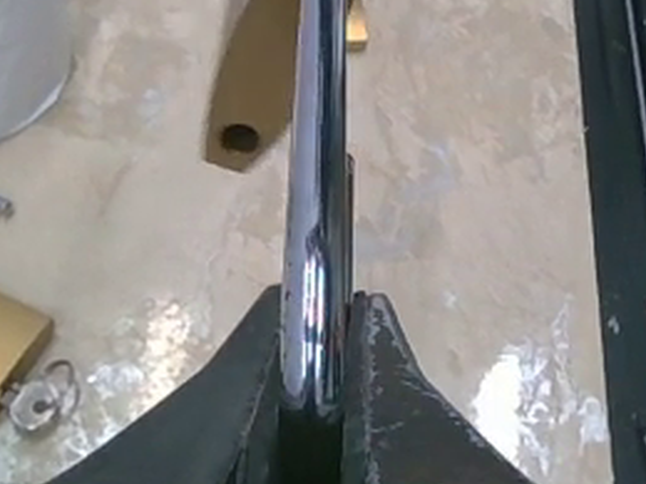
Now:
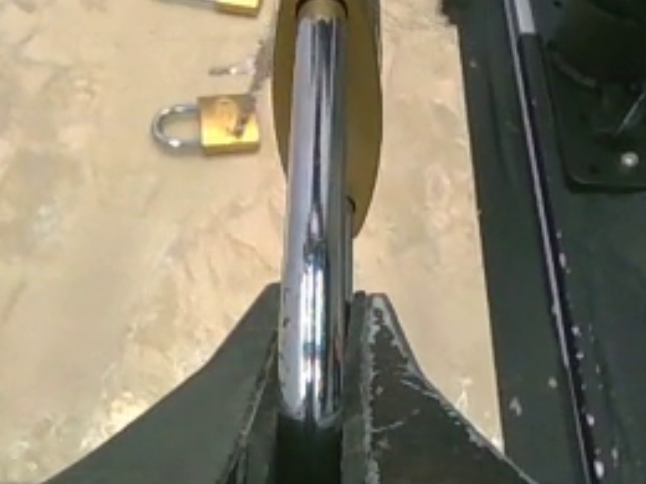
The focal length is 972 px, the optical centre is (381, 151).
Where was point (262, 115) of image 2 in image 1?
[369, 13]
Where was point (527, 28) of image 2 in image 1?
out of view
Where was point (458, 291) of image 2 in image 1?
[562, 206]
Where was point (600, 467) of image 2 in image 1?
out of view
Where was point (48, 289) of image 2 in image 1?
[153, 172]
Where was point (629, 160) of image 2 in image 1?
out of view
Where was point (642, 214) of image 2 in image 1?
out of view
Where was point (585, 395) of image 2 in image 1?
out of view
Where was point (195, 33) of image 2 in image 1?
out of view
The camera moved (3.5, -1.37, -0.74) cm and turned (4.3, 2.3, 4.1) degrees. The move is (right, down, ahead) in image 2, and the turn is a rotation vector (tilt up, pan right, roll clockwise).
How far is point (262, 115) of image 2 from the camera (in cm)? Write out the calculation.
In image 1: (369, 13)
Lens distortion: small
Corrected for the turn = (369, 13) rotated by (-4.3, -2.3, -4.1) degrees = (323, 89)
Disparity in x = 323 − 262 = 61 px
Pixels from centre = 323 − 381 = -58 px
Depth = (focal length × move right − pixels from centre × move ahead) ÷ disparity = (972 × 3.5 − (-58) × (-0.74)) ÷ 61 = (3402 − 42.92) ÷ 61 = 3359.08 ÷ 61 = 55.1 cm
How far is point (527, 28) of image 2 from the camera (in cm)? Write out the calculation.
In image 1: out of view, so can't triangulate
Depth ≈ 62.8 cm
